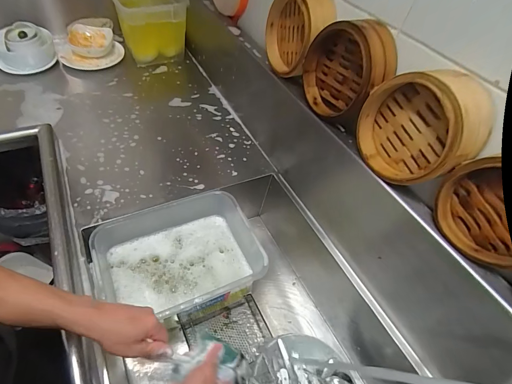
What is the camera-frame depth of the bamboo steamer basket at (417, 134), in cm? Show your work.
Edge pixels: (357, 127), (493, 127)
Real span parallel to the image plane: about 21.0 cm
Apparent span = 493 - 357 = 136 px
Focal length: about 280 px
Depth = focal length * real span / apparent span = 280 * 21.0 / 136 = 43.2 cm
